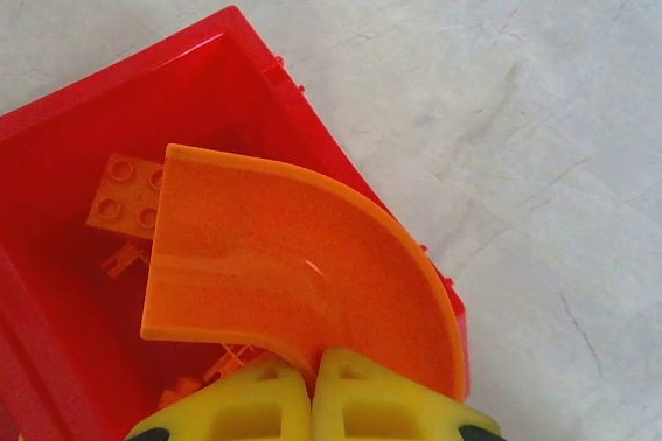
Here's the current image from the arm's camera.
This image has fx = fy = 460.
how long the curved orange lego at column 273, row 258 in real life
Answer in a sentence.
The span of the curved orange lego at column 273, row 258 along its longest direction is 5.8 centimetres.
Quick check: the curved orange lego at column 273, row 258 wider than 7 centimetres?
No.
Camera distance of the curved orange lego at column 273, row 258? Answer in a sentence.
From the viewpoint of this photo, the curved orange lego at column 273, row 258 is 8.8 centimetres away.
